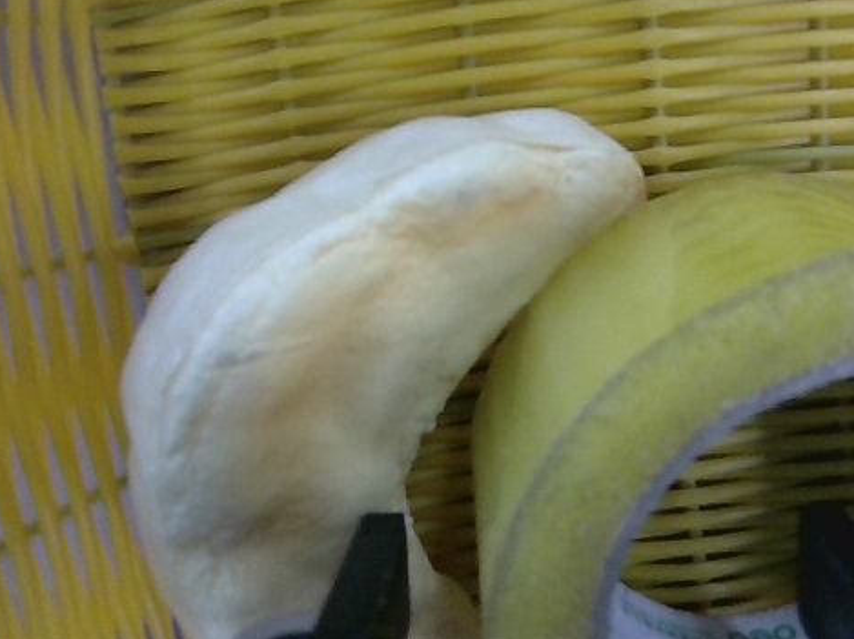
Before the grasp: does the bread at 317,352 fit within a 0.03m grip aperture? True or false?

false

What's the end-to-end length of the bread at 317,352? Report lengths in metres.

It measures roughly 0.092m.

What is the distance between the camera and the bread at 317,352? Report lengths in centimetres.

13.1cm or so.

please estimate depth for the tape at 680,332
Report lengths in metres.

Roughly 0.111m.

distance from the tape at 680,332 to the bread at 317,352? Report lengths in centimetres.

Roughly 5.6cm.

